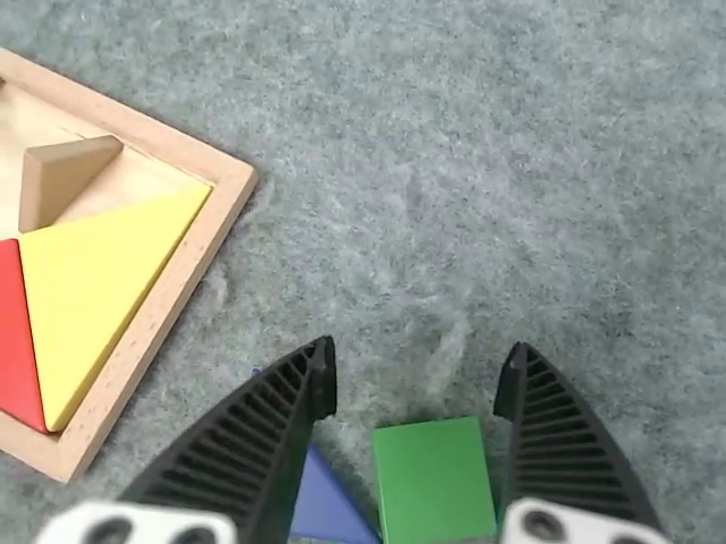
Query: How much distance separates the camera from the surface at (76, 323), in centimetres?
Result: about 18.6 cm
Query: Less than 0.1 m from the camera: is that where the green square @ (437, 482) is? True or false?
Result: false
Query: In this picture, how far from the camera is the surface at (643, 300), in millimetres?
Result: about 193 mm
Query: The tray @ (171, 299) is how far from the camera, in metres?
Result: about 0.189 m
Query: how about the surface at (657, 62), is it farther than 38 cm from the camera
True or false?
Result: false
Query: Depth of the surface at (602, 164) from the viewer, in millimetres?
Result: about 206 mm
